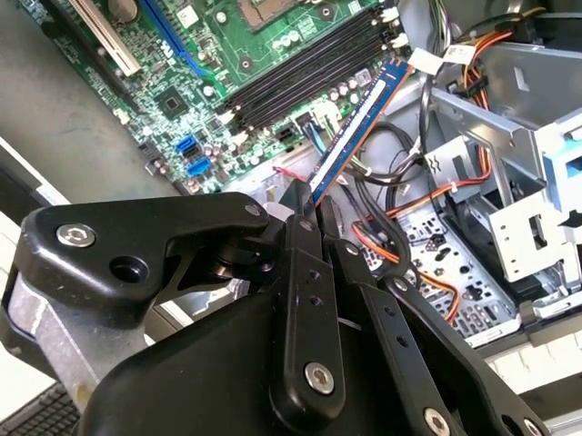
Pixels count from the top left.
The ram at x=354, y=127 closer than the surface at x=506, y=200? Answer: yes
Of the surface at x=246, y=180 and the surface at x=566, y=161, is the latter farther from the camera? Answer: no
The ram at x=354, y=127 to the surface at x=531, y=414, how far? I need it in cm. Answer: 11.1 cm
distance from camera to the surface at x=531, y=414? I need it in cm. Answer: 8.1 cm
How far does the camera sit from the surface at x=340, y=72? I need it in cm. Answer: 29.9 cm
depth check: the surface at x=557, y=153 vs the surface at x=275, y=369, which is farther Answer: the surface at x=557, y=153
